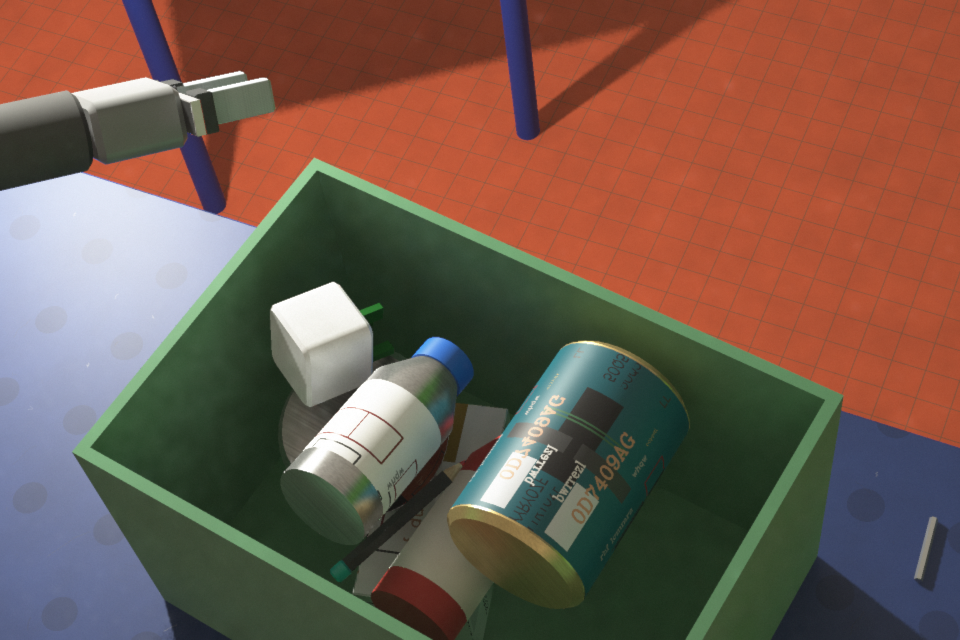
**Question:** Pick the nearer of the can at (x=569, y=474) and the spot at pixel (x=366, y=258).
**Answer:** the can at (x=569, y=474)

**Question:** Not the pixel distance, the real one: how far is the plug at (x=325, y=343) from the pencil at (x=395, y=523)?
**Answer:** about 9.5 cm

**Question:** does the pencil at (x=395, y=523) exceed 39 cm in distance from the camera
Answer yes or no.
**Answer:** yes

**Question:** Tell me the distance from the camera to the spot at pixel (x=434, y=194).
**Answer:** about 193.1 cm

